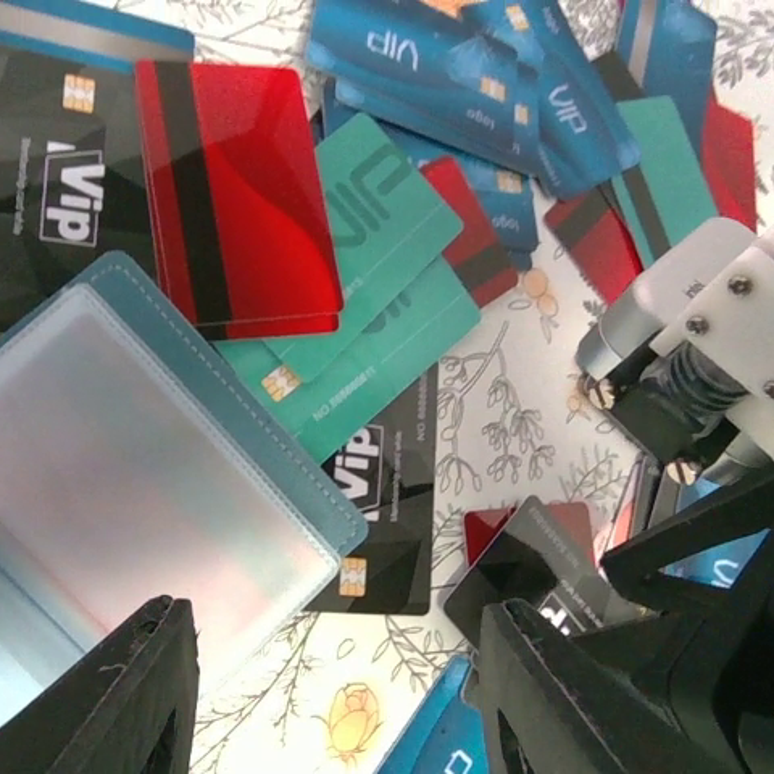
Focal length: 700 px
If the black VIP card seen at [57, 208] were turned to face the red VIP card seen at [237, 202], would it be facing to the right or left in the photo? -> Right
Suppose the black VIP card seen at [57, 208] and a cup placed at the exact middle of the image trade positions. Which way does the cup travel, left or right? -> Left
